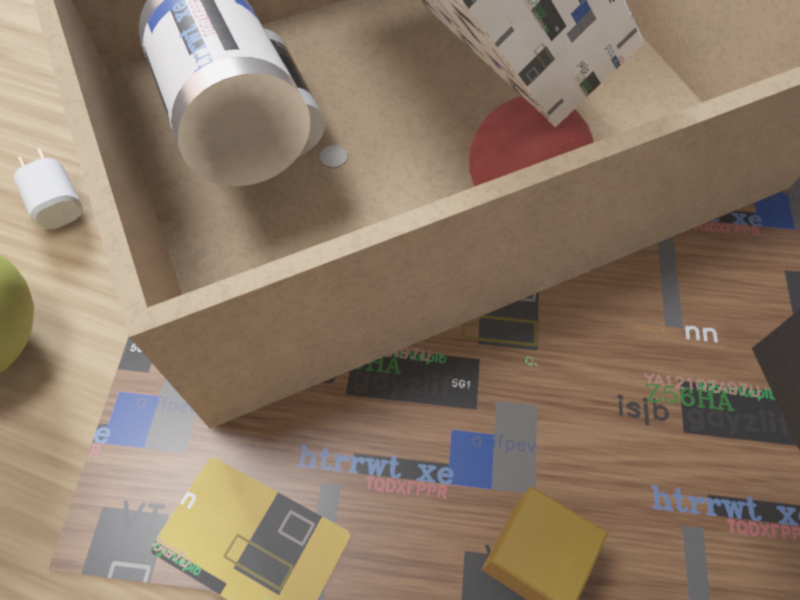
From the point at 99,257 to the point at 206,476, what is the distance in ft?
0.53

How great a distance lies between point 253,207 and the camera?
41.5cm

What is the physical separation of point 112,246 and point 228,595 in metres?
0.17

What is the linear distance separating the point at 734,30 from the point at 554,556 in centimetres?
34.6

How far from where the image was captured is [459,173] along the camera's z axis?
1.407 feet

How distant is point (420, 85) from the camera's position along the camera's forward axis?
0.47 meters

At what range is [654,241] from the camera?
0.40m

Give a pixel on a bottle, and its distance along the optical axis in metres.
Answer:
(223, 89), 0.306 metres

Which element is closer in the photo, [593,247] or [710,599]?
[710,599]

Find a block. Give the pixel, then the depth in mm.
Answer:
(545, 549), 285 mm

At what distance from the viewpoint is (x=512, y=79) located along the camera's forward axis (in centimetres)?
34.3

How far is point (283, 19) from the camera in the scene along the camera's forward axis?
1.635ft

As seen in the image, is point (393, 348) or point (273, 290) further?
point (393, 348)

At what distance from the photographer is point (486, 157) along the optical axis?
0.36m

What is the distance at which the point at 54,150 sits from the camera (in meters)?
0.44

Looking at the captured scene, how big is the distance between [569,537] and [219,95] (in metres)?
0.26

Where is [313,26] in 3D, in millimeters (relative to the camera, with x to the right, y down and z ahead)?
(-67, -211, 495)

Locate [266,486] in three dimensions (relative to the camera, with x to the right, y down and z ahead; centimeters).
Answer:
(-7.0, 9.7, 33.4)

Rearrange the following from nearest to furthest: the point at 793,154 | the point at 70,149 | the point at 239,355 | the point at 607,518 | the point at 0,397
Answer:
the point at 239,355 → the point at 607,518 → the point at 0,397 → the point at 793,154 → the point at 70,149
